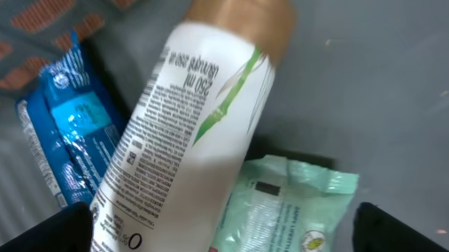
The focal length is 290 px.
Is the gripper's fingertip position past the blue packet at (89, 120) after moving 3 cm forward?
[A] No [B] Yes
[A] No
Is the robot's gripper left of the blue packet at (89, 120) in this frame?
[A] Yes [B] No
[B] No
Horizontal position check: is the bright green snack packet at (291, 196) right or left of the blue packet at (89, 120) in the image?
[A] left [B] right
[B] right
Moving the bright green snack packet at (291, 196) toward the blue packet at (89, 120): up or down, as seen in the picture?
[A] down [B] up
[B] up
